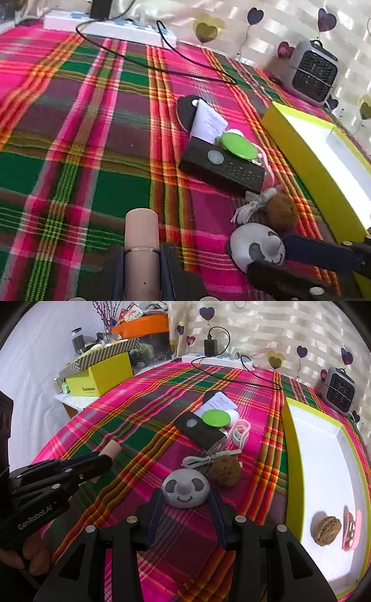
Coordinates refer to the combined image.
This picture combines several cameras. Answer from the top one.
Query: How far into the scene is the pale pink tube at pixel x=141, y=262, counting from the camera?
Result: ~10.6 centimeters
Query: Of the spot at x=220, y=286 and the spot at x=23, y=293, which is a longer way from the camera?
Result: The spot at x=220, y=286
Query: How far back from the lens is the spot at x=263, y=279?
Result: ~14.1 centimeters
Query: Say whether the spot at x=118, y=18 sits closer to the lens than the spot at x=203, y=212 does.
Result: No
